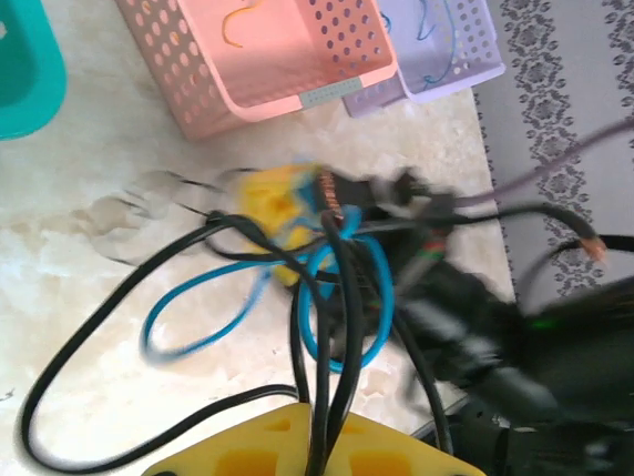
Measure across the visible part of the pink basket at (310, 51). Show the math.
Actual size ≈ 21.8 cm
Edges: (150, 68), (396, 68)
Size in the image = 396 − 150 = 246 px
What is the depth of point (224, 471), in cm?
7.1
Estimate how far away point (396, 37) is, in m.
0.559
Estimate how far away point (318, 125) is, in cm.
45.2
